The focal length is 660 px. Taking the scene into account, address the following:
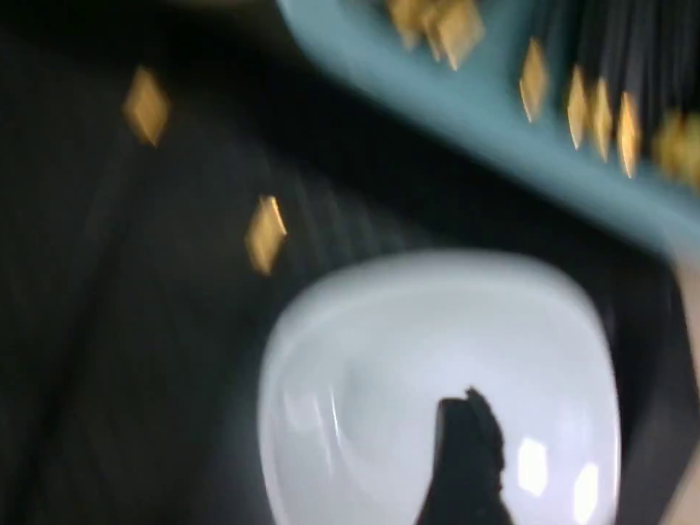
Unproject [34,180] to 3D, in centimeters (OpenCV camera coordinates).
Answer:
(-11.7, -3.0, 24.8)

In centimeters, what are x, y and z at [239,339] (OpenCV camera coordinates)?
(-4.1, 2.9, 24.8)

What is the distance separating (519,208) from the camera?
25.0 centimetres

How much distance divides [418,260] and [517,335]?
1.82 inches

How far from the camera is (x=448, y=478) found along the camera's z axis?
0.089 metres

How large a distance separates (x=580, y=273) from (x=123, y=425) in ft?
0.589

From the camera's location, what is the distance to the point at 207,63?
0.820ft

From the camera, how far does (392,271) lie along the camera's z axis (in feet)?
0.761

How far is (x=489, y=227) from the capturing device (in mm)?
251

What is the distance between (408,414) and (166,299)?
101mm

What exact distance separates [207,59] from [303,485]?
15.9 centimetres

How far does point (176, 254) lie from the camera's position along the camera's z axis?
0.816 ft

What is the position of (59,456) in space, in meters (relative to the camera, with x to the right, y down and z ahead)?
(-0.105, 0.070, 0.241)

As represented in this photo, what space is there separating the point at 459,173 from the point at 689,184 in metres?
0.083

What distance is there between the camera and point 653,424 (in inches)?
9.32

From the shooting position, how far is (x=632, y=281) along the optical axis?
248 mm

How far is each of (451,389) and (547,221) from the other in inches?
2.89

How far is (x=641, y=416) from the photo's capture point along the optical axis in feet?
0.788
